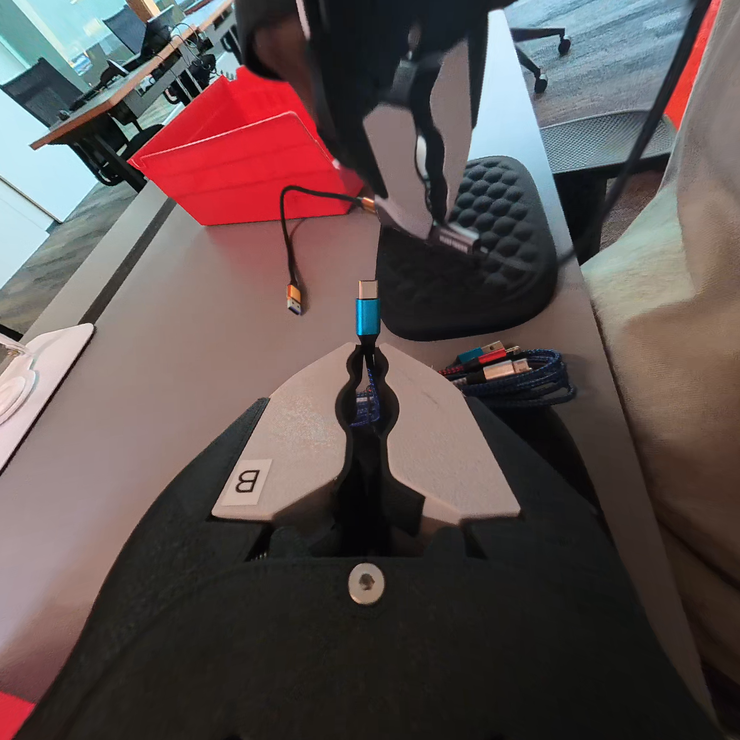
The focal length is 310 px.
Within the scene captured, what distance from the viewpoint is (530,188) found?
0.23 meters

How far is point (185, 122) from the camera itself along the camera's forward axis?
1.391ft

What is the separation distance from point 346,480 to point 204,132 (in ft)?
1.88

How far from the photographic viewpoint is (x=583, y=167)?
1.061 ft

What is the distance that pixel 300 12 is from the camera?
120 millimetres

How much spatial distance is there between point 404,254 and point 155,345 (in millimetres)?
290

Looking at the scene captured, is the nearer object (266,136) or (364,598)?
(364,598)

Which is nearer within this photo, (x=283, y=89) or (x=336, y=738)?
(x=336, y=738)

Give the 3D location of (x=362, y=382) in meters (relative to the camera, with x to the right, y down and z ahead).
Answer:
(-0.005, 0.009, 0.219)

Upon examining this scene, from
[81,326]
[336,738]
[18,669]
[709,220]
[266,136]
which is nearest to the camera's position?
[336,738]

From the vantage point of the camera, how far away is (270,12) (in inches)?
5.10

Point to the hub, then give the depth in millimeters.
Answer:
[452, 236], 202 millimeters

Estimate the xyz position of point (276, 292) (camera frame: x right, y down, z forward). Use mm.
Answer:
(-94, -78, 312)

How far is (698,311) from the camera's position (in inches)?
5.70

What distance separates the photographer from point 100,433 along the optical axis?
29.7 cm

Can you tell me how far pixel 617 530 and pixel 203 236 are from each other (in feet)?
1.76

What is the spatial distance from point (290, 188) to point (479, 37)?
0.23 meters

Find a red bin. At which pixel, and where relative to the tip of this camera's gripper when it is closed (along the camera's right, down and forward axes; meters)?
(240, 160), offset (-0.131, -0.203, 0.172)

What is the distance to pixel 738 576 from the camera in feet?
0.42
